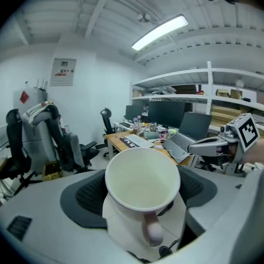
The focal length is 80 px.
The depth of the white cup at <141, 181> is 0.1 m.
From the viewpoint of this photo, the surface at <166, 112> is 1.0 m away.
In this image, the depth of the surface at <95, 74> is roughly 1.5 m.
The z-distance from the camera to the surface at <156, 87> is 2.1 m.
